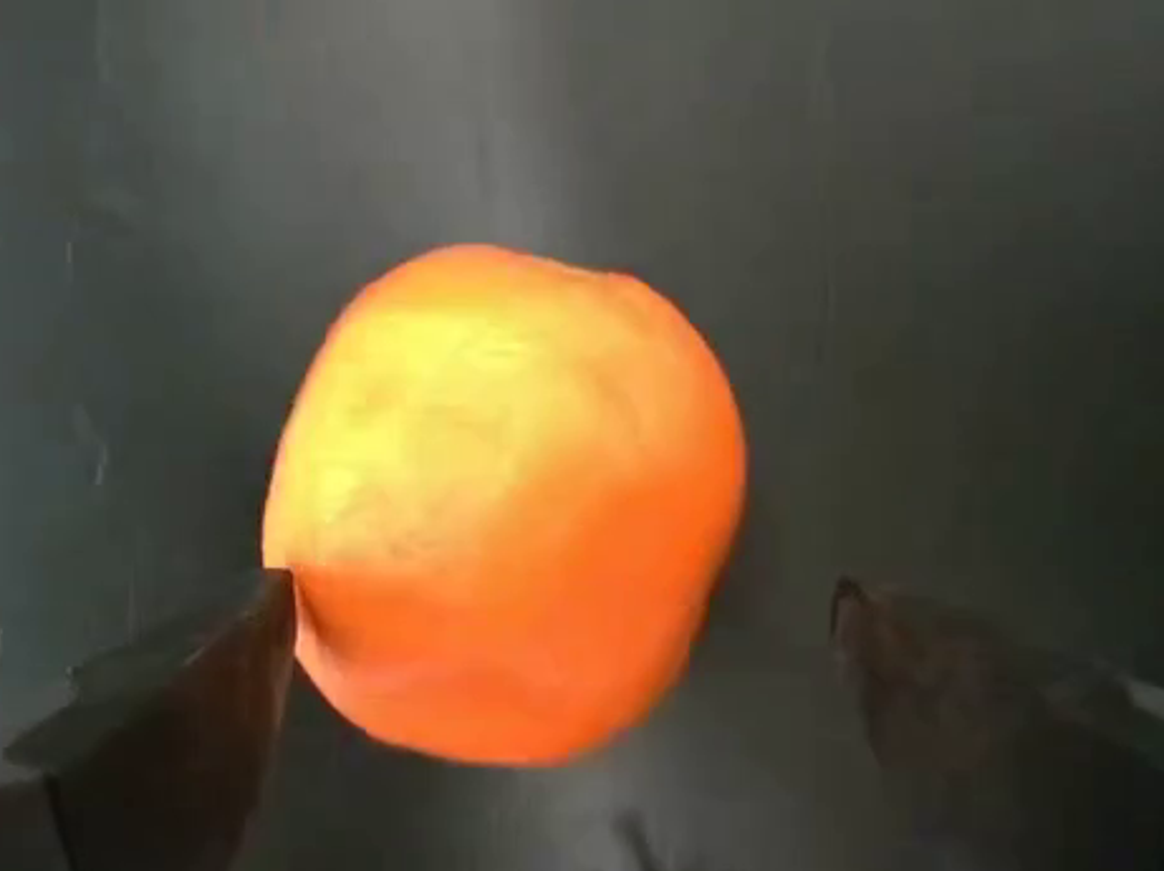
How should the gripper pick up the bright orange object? Centre it between the two fingers and close them gently, in case it is soft.
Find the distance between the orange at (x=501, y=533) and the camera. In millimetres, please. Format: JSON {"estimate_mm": 94}
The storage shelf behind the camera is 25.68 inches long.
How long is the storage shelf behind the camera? The storage shelf is 25.68 inches long.
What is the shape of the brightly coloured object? Roughly round, slightly lumpy
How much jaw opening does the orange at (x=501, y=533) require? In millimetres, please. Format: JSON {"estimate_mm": 60}
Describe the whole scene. A bright orange and yellow object sits between two dark gripper fingers, with the left finger right at its edge and a gap on the right. The background is a plain, dark grey surface with some faint streaks and a lighter patch.
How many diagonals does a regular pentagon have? A regular pentagon has five diagonals.
